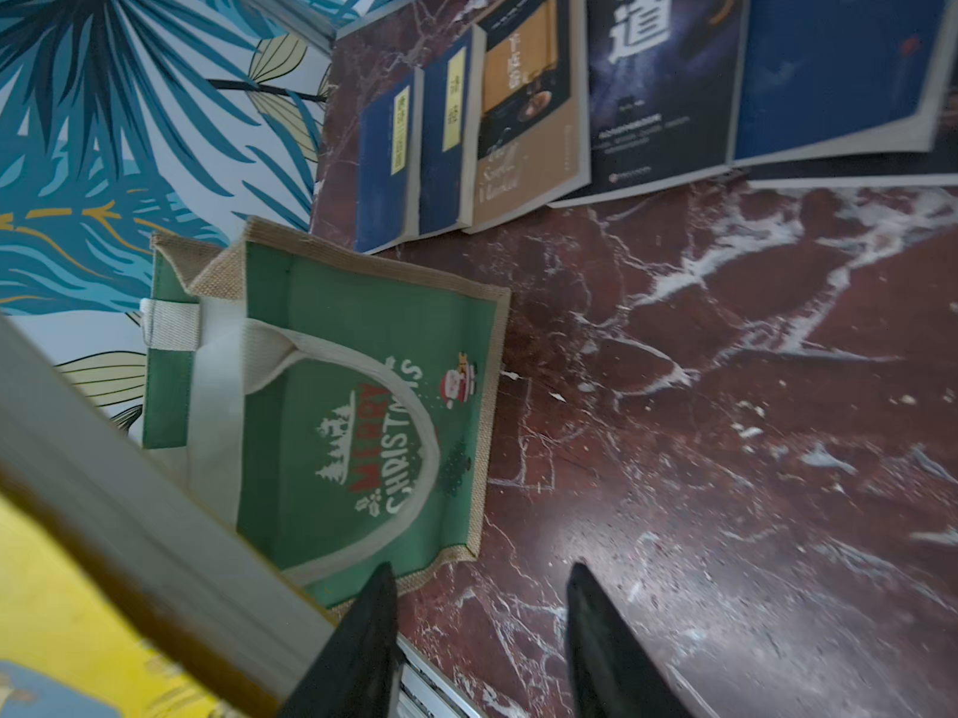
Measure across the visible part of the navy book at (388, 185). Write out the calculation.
Physical size ≈ 18.8 cm
Endpoints: (386, 248), (393, 86)
Size in the image = √((393 − 386)² + (248 − 86)²) = 162 px
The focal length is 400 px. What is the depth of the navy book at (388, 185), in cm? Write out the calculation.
Depth = focal length × physical size ÷ size in the image = 400 × 18.8 ÷ 162 = 46.4 cm
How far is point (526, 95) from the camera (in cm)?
36.8
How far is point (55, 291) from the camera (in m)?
0.482
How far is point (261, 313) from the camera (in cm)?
22.7
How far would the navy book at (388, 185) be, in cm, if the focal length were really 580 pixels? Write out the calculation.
Depth = focal length × physical size ÷ size in the image = 580 × 18.8 ÷ 162 = 67.3 cm
